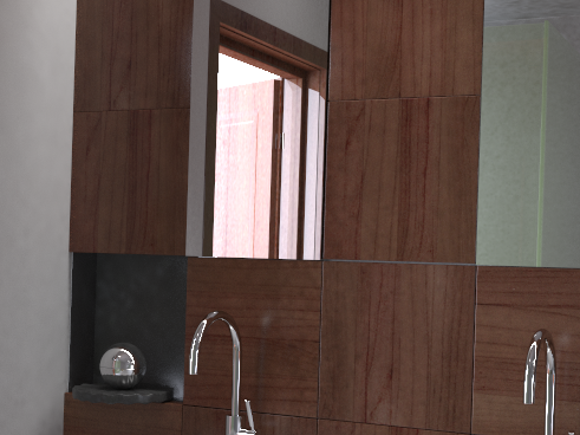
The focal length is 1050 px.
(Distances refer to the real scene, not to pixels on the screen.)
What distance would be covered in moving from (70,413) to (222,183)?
640mm

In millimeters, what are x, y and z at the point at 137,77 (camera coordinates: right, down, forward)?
(-335, -307, 2317)

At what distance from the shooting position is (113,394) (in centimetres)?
220

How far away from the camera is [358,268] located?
207 cm

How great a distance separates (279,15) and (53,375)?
93 centimetres

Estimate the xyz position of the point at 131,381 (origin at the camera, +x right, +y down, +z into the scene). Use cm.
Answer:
(-34, 35, 225)

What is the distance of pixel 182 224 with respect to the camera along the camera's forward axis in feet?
7.38

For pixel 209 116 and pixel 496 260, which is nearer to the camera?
pixel 496 260

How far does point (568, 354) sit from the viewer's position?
1.88 metres

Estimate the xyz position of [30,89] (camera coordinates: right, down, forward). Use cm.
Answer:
(-56, -27, 225)

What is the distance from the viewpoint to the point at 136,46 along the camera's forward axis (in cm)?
232

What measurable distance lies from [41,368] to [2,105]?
0.57m

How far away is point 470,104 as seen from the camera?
1.98m

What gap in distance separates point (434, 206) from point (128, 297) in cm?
81

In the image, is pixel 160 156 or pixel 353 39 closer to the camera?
pixel 353 39

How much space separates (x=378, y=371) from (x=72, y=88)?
96 cm

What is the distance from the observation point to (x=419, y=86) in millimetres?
2031

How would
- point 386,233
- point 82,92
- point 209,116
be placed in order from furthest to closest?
point 82,92
point 209,116
point 386,233

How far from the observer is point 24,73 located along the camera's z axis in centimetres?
224

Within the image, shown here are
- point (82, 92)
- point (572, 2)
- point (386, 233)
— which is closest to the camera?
point (572, 2)

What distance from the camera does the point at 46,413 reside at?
2.31 metres

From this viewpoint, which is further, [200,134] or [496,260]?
[200,134]

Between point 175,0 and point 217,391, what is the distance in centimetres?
84
